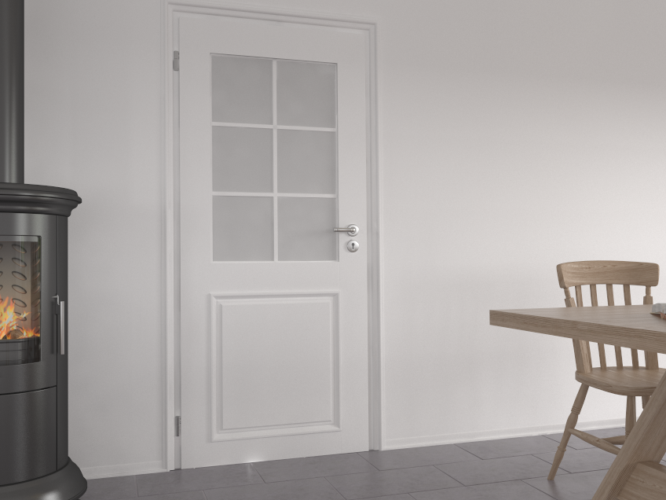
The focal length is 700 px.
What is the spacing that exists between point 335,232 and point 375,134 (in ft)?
1.70

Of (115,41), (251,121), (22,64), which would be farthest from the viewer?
(251,121)

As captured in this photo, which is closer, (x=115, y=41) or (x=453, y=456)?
(x=115, y=41)

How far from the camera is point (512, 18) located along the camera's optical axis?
3604 millimetres

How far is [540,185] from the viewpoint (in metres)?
3.64

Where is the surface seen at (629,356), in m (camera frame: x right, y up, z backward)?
(1.62, -0.58, -3.78)

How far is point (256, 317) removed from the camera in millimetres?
3183

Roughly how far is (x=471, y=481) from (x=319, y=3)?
2252 mm

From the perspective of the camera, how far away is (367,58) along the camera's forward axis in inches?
133

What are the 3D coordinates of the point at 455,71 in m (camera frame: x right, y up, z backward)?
(0.62, 0.90, -3.50)

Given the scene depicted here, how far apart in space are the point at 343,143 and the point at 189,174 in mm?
743

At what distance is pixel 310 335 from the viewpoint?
326cm

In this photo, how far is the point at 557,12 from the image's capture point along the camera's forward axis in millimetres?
3687

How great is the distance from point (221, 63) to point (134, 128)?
501mm

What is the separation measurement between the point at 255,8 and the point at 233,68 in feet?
0.97

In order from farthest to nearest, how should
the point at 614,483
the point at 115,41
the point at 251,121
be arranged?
the point at 251,121
the point at 115,41
the point at 614,483

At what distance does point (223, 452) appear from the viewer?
10.3 ft

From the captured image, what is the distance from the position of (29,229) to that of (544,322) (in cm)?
171

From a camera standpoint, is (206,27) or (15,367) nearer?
(15,367)

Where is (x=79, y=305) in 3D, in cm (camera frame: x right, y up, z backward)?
(-107, -23, -296)

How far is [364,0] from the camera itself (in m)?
3.36

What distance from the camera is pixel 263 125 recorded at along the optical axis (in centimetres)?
322

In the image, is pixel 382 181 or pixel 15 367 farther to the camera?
pixel 382 181
